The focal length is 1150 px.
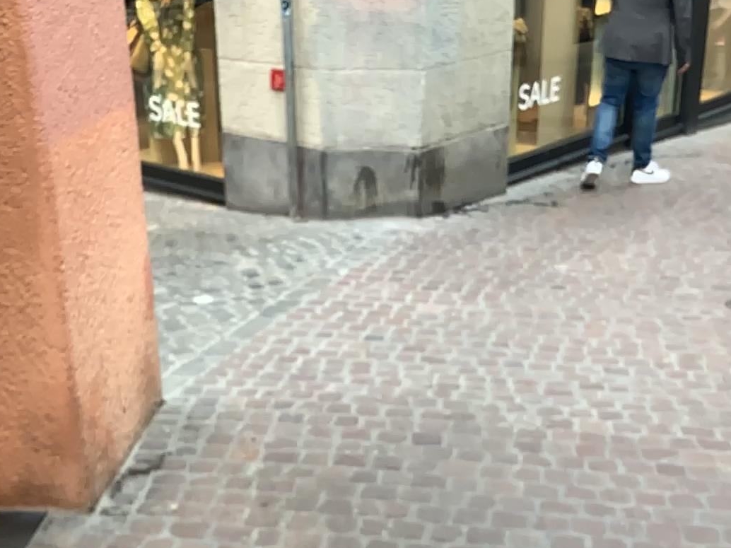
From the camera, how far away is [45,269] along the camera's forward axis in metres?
2.95

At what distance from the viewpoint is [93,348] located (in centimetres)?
326

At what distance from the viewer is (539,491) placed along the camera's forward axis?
331cm

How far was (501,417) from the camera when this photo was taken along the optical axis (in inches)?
153

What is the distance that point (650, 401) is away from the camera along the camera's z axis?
4040 millimetres

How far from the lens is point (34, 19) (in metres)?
2.79

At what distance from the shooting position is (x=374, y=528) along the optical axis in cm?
306

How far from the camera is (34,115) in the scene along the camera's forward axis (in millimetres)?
2824

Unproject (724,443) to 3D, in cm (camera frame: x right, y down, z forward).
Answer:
(115, 55, 368)

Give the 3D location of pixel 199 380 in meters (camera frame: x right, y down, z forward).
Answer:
(-0.61, 0.39, 4.19)

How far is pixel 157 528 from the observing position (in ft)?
9.96
